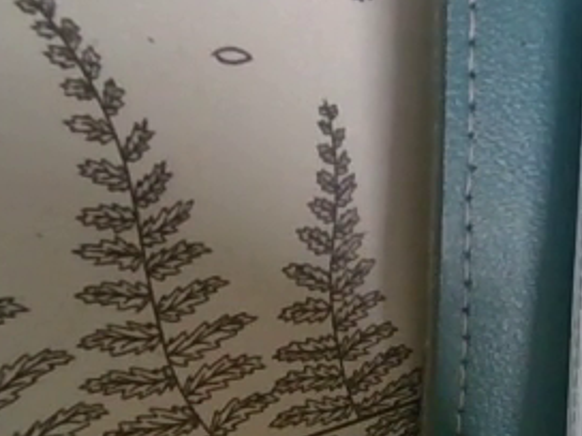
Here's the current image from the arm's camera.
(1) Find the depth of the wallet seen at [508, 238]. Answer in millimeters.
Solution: 84 millimeters
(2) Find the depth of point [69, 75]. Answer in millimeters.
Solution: 74 millimeters
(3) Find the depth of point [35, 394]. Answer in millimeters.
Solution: 79 millimeters
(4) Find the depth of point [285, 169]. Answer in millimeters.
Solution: 81 millimeters
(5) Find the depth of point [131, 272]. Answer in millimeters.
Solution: 79 millimeters
